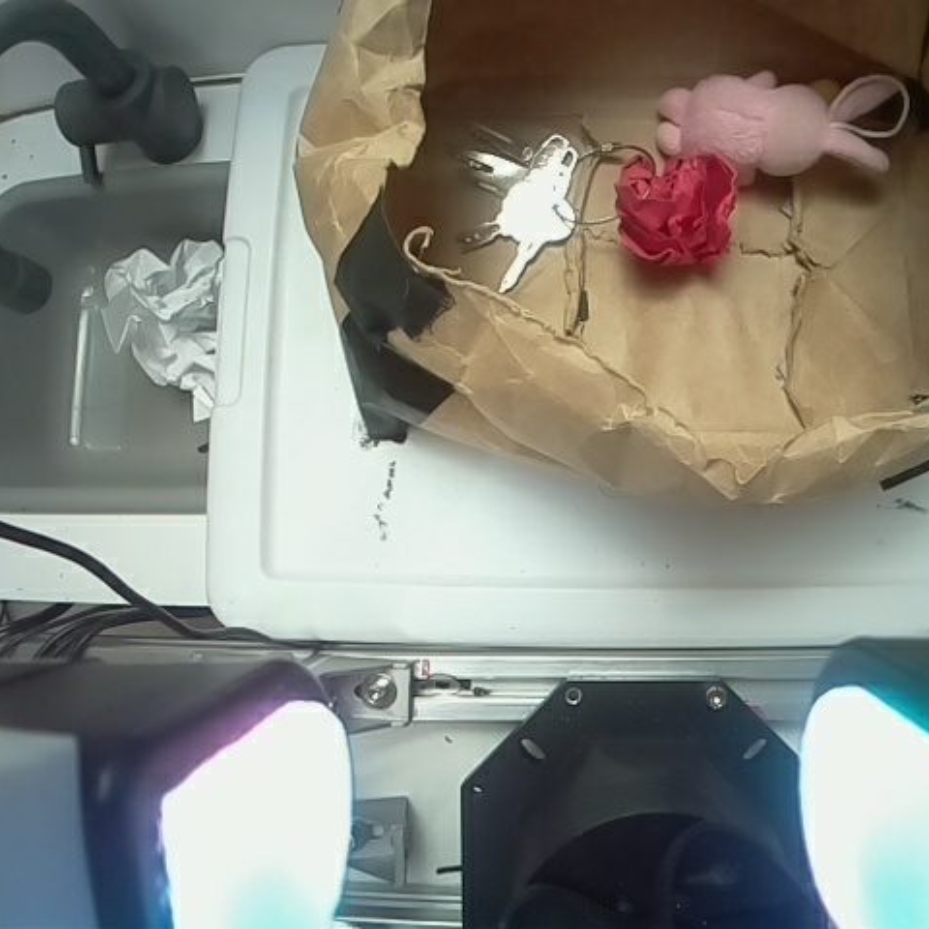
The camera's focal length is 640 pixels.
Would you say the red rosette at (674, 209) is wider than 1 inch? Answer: yes
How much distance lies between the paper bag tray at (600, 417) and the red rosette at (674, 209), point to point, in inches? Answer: approx. 5.4 inches
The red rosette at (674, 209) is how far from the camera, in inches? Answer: approx. 10.4 inches
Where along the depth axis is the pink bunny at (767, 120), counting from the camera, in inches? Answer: approx. 10.5 inches
